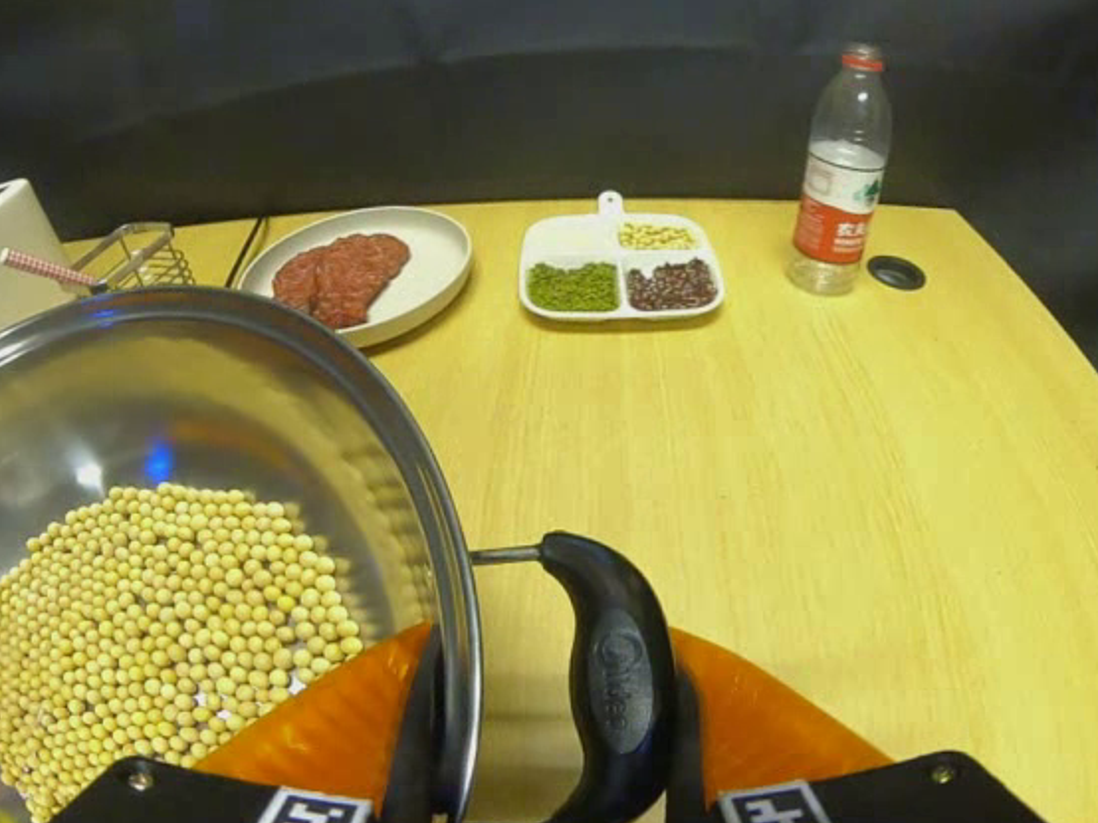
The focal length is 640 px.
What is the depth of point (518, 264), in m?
0.554
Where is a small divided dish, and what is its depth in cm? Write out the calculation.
Location: (573, 240)
Endpoints: (519, 258), (713, 254)
Size in the image = sqrt((713 - 519)^2 + (258 - 254)^2) = 194 px
True size: about 16.4 cm
Depth = focal length * true size / size in the image = 640 * 16.4 / 194 = 54.1 cm
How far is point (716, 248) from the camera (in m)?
0.552
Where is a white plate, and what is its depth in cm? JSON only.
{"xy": [397, 314], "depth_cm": 45.8}
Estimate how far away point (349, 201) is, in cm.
65.4
